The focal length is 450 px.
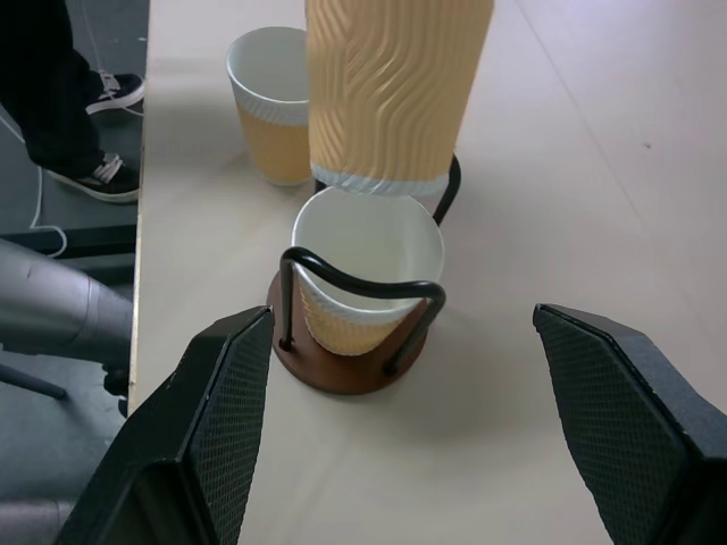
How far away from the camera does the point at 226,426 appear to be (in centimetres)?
7.0

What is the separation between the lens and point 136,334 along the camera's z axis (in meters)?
0.276

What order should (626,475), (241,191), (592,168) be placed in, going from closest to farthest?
1. (626,475)
2. (241,191)
3. (592,168)

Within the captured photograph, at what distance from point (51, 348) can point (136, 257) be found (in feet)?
0.860

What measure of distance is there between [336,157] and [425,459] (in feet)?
0.628

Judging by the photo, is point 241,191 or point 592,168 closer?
point 241,191

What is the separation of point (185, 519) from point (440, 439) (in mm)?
234

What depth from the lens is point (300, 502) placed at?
246mm

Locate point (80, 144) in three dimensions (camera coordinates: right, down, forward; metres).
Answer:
(-0.662, -0.308, 1.062)

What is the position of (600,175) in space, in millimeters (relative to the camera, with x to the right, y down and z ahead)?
(222, -90, 407)

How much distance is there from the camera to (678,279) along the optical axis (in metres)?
0.362

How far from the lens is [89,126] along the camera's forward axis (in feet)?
3.537

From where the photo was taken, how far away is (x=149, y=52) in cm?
39.0

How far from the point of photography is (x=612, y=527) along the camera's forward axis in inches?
2.82

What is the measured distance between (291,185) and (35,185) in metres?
1.137

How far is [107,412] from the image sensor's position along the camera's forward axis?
96.7cm

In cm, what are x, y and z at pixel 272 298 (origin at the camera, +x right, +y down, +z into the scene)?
(-5.6, 1.6, 29.7)

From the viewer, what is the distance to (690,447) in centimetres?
6.0

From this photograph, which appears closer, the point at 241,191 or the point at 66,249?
the point at 241,191

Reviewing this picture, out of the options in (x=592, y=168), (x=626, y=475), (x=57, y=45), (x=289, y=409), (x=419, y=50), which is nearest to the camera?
(x=626, y=475)

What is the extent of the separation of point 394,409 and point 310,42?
0.690ft

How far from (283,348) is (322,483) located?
3.16 inches

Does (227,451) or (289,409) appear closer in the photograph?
(227,451)
